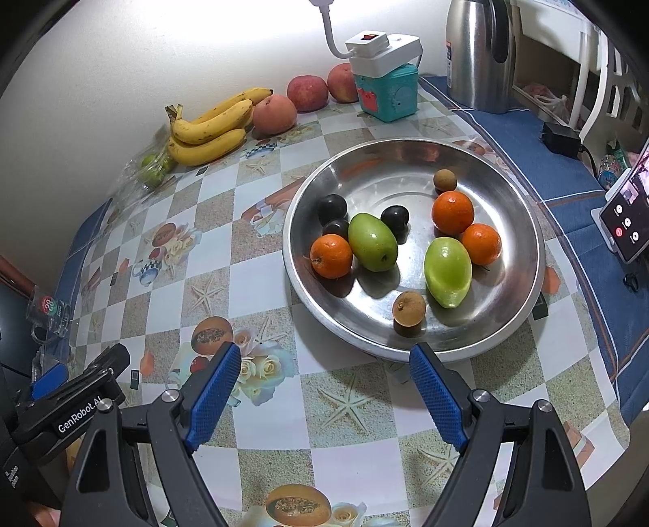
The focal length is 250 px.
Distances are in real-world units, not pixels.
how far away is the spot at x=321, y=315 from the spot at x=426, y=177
The distance from the spot at x=426, y=177 to the spot at x=321, y=315 is 7.6 inches.
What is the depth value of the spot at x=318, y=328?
Seen from the camera, the spot at x=318, y=328 lies at a depth of 7.9 inches.
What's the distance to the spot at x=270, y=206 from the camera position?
Along the camera's viewing axis, the spot at x=270, y=206 is 10.9 inches out.
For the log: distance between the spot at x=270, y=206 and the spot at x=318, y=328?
The straight-line distance between the spot at x=270, y=206 and the spot at x=318, y=328 is 6.1 inches.
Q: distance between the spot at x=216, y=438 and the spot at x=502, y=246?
As the crow flies, the spot at x=216, y=438 to the spot at x=502, y=246 is 12.4 inches.
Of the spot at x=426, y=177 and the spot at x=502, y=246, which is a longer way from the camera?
Of the spot at x=426, y=177 and the spot at x=502, y=246, the one sitting further away is the spot at x=426, y=177.
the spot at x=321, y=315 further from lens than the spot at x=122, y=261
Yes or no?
no
